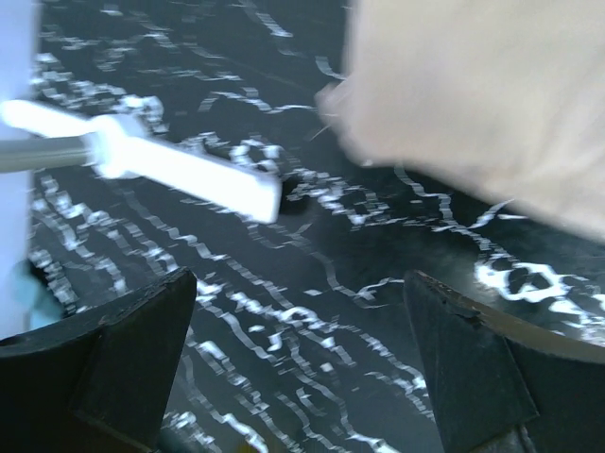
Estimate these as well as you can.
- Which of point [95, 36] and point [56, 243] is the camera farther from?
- Point [56, 243]
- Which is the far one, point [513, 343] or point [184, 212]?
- Point [184, 212]
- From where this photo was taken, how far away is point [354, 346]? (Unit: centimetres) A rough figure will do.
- 26 centimetres
